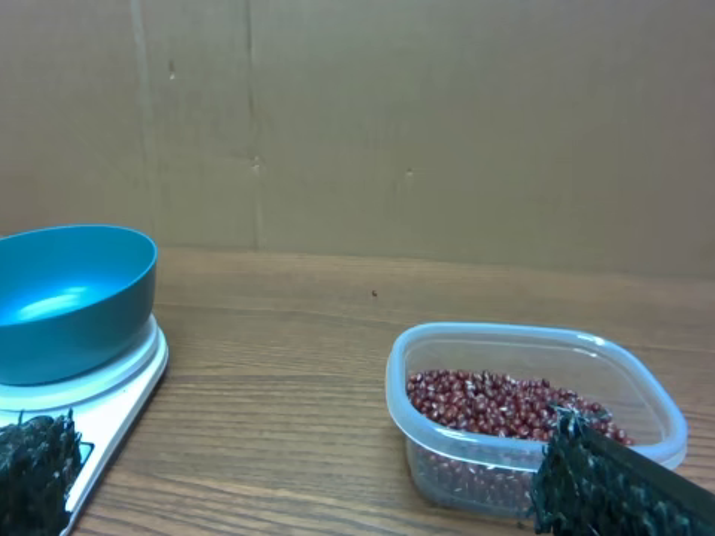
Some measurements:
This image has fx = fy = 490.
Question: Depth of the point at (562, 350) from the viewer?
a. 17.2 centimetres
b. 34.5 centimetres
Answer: b. 34.5 centimetres

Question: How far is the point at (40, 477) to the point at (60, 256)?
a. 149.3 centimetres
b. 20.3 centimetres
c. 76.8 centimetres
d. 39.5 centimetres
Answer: d. 39.5 centimetres

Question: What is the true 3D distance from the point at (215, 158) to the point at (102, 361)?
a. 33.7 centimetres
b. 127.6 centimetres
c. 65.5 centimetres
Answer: a. 33.7 centimetres

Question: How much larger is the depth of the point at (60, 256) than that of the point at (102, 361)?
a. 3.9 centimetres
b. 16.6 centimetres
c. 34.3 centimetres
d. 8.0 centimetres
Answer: d. 8.0 centimetres

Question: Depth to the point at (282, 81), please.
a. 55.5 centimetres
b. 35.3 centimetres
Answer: a. 55.5 centimetres

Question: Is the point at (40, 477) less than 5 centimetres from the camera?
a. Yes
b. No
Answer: b. No

